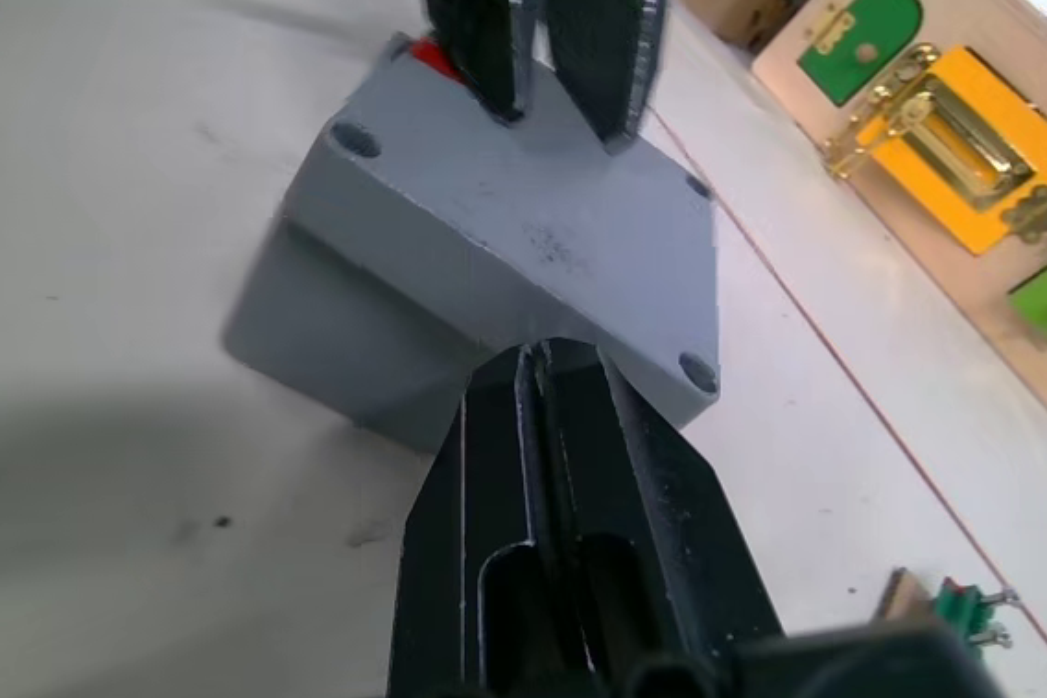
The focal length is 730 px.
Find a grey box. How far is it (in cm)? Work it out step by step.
Position in the image: (445, 238)
Opposite edges: (300, 170), (717, 378)
Span in the image = sqrt((717 - 300)^2 + (378 - 170)^2) = 466 px
True span: about 6.8 cm
Distance from the camera = focal length * true span / span in the image = 730 * 6.8 / 466 = 10.7 cm
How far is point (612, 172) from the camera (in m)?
0.14
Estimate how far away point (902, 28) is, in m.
0.38
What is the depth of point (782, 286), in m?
0.26
